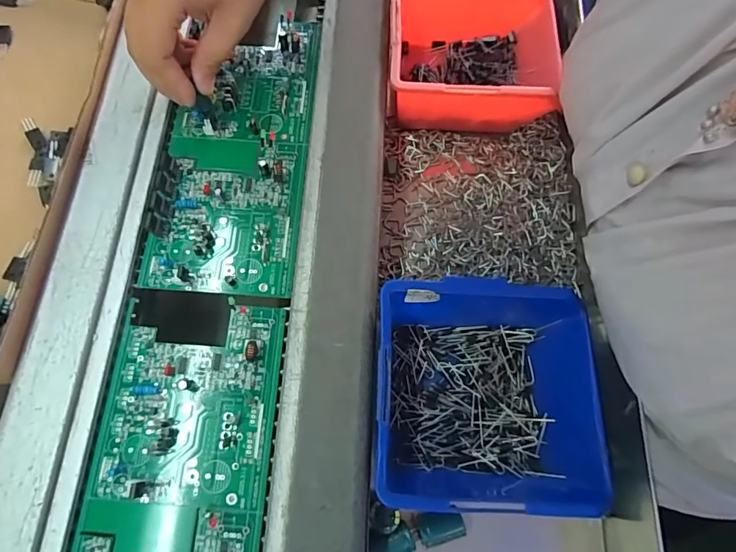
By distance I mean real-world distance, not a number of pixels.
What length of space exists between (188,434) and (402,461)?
0.133 m

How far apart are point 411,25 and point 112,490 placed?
0.406 metres

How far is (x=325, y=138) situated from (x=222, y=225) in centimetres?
9.1

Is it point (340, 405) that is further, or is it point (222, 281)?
point (222, 281)

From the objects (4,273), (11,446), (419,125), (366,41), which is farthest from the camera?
(419,125)

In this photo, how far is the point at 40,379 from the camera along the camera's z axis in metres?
0.226

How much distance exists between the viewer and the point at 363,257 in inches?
10.50

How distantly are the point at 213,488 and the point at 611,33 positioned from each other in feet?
1.057

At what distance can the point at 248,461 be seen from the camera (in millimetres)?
233

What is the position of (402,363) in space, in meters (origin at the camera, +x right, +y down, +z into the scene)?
(0.022, 0.059, 0.299)

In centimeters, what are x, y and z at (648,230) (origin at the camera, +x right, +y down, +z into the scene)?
(13.7, -2.2, 22.9)

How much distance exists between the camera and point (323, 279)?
255 mm

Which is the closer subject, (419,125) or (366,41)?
(366,41)

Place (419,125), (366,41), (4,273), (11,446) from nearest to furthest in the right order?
1. (11,446)
2. (4,273)
3. (366,41)
4. (419,125)

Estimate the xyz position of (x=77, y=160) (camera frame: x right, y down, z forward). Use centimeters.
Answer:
(-18.7, -7.4, 26.9)

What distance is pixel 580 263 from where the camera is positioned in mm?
339

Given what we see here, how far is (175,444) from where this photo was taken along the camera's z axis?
0.232 m

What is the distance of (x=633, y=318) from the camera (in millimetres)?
243

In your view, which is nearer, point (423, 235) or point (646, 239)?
point (646, 239)

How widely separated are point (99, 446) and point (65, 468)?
0.018 meters

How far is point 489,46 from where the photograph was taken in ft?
1.281

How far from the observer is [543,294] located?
266 millimetres

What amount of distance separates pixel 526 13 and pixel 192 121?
285 millimetres
